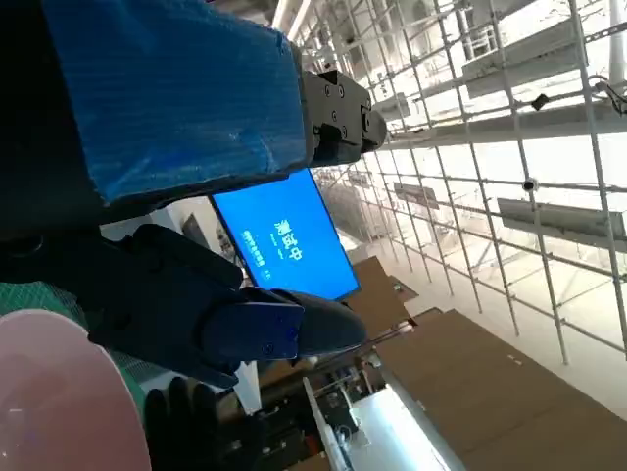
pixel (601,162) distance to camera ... 2.4 m.
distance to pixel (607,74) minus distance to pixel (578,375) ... -0.7 m.
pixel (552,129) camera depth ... 2.5 m.
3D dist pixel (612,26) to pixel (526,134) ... 0.8 m.
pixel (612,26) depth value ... 2.0 m.
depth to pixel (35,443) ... 0.3 m.
